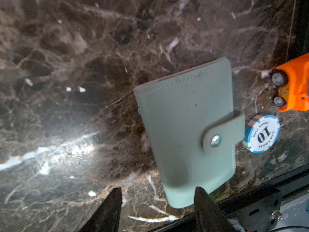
Q: Find the left/right offset of the orange toy vehicle near [305, 82] relative to the tips of the gripper. Report lengths in m. Roughly is fine. Reply in plain English.
A: Maybe 0.12 meters right.
Q: how much to nudge the hand left or right for the blue-and-white poker chip near [261, 133]
Report lengths in m. Roughly is fine. Reply in plain English.
A: 0.11 meters right to line up with the blue-and-white poker chip near [261, 133].
Q: What vertical offset, in the gripper frame, lies between the orange toy vehicle near [305, 82] and the gripper's approach axis? Report lengths in m. Roughly is fine. Reply in plain English.
A: Should be 0.07 meters up.
Q: Say whether I should move up or down, in my camera's view, to point at the blue-and-white poker chip near [261, 133]. Reply in plain English.
A: Shift up.
